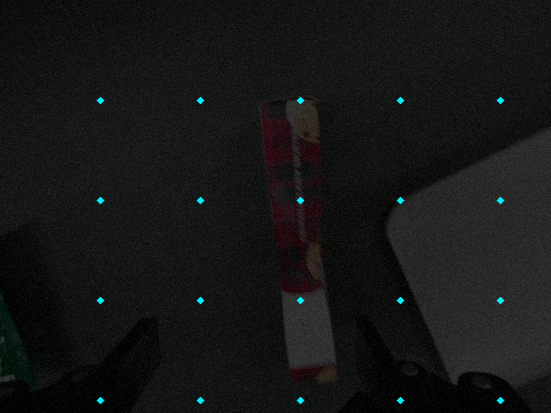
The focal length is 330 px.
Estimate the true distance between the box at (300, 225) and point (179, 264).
16.6 centimeters.
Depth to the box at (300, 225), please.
24.9 centimeters.
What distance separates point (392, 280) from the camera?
36.6 centimeters.
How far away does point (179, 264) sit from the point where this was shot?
35.4 centimeters.
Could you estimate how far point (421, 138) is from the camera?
33.0 centimeters.
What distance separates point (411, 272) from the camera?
36.0 centimeters.
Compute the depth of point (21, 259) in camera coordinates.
34.5 centimeters.
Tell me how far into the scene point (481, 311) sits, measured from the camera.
37.4 centimeters.
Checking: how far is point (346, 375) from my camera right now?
39.5 centimeters.
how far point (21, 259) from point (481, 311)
50.1 centimeters.
